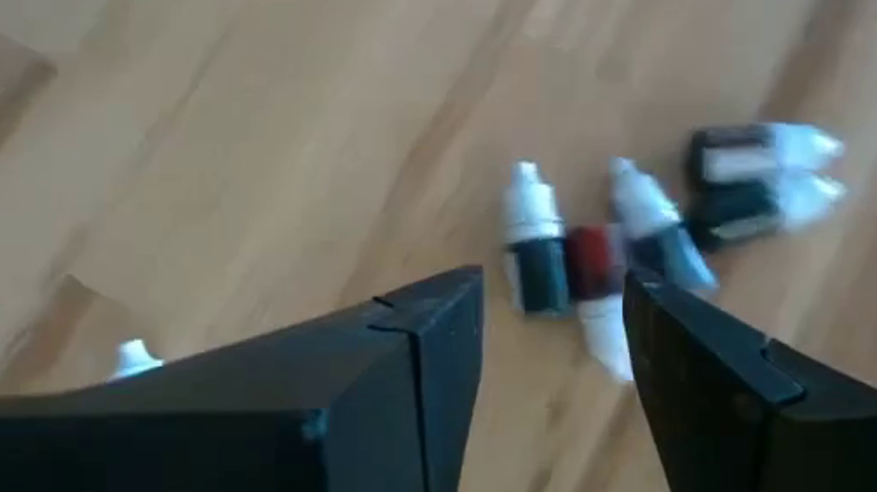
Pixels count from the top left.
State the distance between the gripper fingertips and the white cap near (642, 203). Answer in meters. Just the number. 0.069
